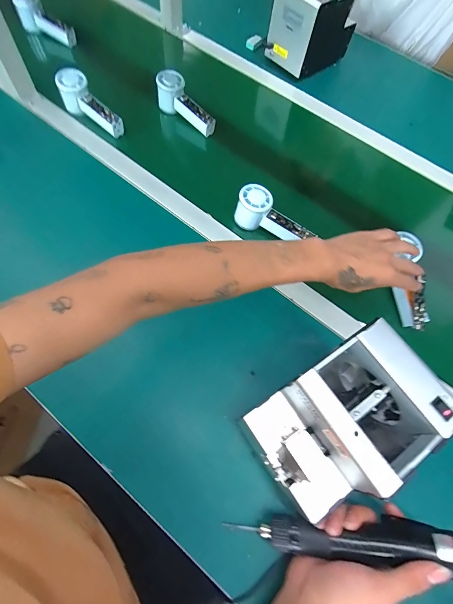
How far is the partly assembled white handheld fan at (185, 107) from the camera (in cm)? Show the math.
Edges: (158, 72), (207, 137)
Physical size ≈ 17.2 cm
Apparent size = sqrt((207 - 158)^2 + (137 - 72)^2) = 81 px
Focal length ≈ 300 px
Distance = focal length * physical size / apparent size = 300 * 17.2 / 81 = 63.7 cm
